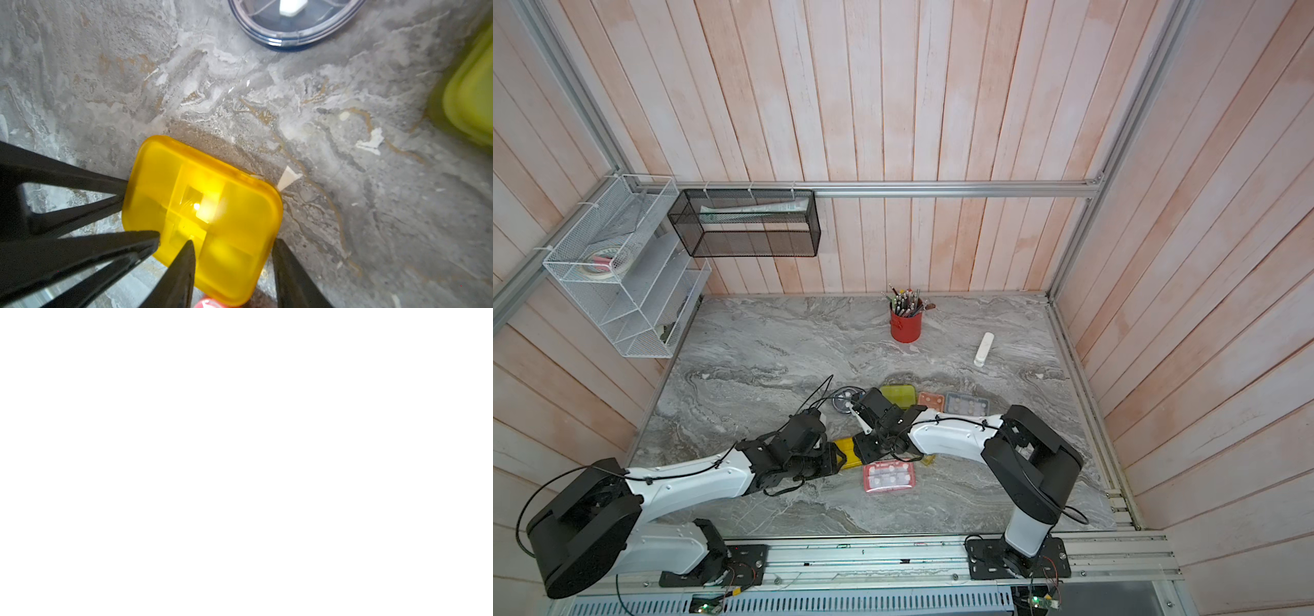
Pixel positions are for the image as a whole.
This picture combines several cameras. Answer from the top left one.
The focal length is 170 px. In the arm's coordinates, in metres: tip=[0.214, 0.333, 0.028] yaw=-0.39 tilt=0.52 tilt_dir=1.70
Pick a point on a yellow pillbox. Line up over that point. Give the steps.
Yellow pillbox: pixel (213, 203)
Spot straight below the gripper: (238, 248)
Gap right in the image ≈ -0.015 m
Gap up in the image ≈ 0.022 m
Image right, in the arm's axes = (cos(yaw), sin(yaw)) = (cos(-0.39), sin(-0.39)) = (0.925, -0.380)
Image up, in the arm's axes = (-sin(yaw), cos(yaw)) = (0.380, 0.925)
Move = gap right * image right + gap up * image up = -0.015 * (0.925, -0.380) + 0.022 * (0.380, 0.925) = (-0.006, 0.026) m
Target = tip + move = (0.214, 0.333) + (-0.006, 0.026) = (0.208, 0.359) m
Length of the move = sqrt((-0.006)^2 + 0.026^2) = 0.027 m
Lined up to begin with (within 0.02 m)? 0.027 >= 0.02, so no
